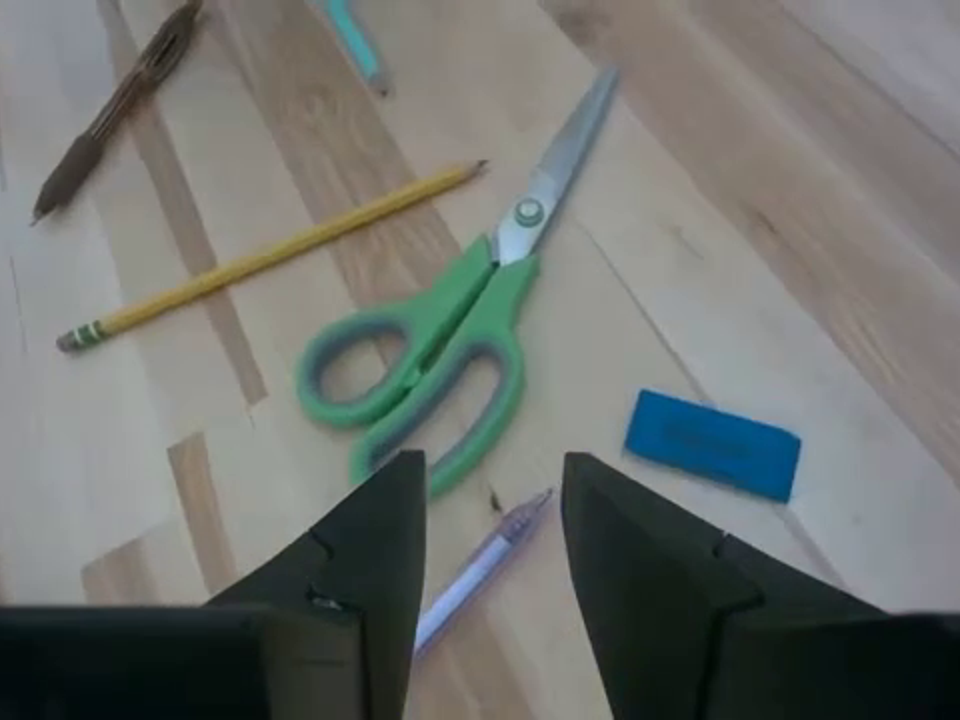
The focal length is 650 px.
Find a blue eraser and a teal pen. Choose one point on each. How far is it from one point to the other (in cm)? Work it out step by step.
Blue eraser: pixel (737, 451), depth ≈ 19.6 cm
Teal pen: pixel (359, 49), depth ≈ 29.8 cm
Gap across the image ≈ 21.3 cm
Depth gap = 29.8 - 19.6 = 10.2 cm
Distance = √(gap across the image² + depth gap²) = √(21.3² + 10.2²) = 23.6 cm
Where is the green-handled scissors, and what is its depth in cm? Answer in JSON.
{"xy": [453, 323], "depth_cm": 23.4}
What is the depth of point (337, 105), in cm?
29.1
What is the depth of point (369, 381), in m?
0.236
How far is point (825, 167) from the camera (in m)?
0.232
